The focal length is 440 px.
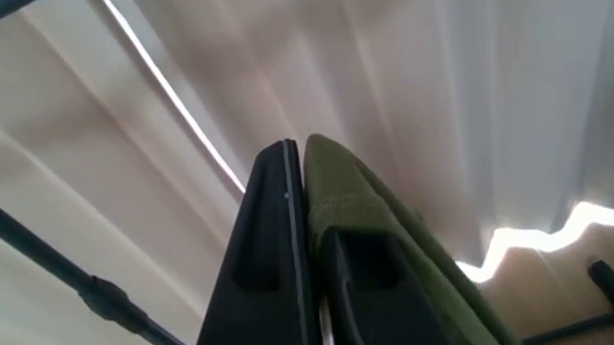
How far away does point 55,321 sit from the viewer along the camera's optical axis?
3.128 feet

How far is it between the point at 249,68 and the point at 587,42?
53.0 cm

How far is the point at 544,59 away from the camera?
73.5cm

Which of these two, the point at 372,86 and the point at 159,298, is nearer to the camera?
the point at 372,86

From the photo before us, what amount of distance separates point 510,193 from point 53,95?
35.24 inches

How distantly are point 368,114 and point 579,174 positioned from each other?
549 mm

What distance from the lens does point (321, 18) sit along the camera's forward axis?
57.6 centimetres

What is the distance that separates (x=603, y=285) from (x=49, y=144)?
1178 mm

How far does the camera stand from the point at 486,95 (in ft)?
2.506

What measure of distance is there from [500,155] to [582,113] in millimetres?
150

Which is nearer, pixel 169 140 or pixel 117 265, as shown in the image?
pixel 169 140

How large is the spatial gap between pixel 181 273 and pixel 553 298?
864mm

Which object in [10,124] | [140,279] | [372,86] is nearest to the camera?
[10,124]

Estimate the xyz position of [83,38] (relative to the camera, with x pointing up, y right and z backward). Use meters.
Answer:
(0.157, -0.262, -0.497)

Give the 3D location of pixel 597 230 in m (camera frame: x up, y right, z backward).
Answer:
(-0.142, 0.706, -1.148)

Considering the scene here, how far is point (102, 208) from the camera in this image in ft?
2.276

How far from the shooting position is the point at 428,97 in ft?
2.344

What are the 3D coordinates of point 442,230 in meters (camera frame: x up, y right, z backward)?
(-0.128, 0.297, -1.014)

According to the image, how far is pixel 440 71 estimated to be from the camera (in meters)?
0.675

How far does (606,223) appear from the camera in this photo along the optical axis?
3.757 feet

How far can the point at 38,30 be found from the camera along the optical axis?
50.4 centimetres

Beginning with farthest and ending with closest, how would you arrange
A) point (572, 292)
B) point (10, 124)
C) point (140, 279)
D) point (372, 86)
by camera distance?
point (572, 292), point (140, 279), point (372, 86), point (10, 124)

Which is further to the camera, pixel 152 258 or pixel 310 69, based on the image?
pixel 152 258
